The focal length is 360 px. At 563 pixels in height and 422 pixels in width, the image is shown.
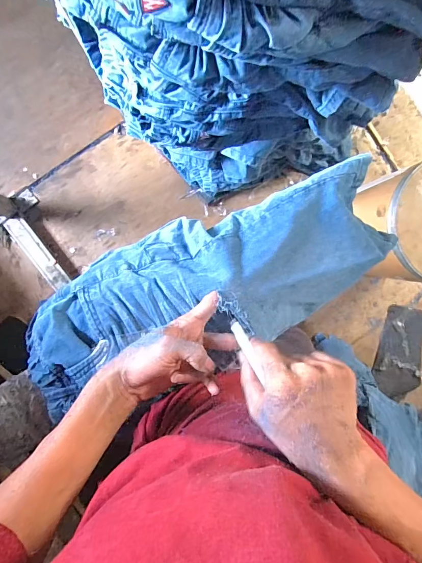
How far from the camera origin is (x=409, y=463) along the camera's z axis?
885 millimetres

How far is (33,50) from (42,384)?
138.6 cm

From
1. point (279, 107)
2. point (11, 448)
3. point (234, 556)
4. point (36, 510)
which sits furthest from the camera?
point (279, 107)

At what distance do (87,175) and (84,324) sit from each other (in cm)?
105.5

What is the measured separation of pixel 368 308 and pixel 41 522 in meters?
1.441

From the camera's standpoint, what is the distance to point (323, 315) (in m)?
1.546

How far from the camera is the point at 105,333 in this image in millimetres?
444

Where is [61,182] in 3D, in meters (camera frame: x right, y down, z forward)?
(-0.564, -0.373, 1.354)

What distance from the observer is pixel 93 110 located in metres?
1.352

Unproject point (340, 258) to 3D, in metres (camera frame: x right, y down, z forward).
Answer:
(0.175, -0.031, 0.486)

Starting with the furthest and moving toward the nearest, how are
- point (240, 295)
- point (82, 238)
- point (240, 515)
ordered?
point (82, 238)
point (240, 295)
point (240, 515)

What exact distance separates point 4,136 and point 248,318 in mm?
1384

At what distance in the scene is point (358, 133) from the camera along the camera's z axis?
4.678 ft

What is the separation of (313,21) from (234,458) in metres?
0.459

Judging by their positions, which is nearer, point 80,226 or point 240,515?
point 240,515

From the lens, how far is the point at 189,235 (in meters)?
0.465

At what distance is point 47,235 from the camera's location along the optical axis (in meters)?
1.341

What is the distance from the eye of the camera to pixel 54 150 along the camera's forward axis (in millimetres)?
1365

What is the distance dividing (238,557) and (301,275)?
1.040 feet

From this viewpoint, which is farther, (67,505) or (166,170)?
(166,170)

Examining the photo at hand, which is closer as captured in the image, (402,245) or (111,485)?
(111,485)

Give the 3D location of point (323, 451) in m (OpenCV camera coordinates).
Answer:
(0.096, 0.144, 0.304)

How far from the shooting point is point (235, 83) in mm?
465
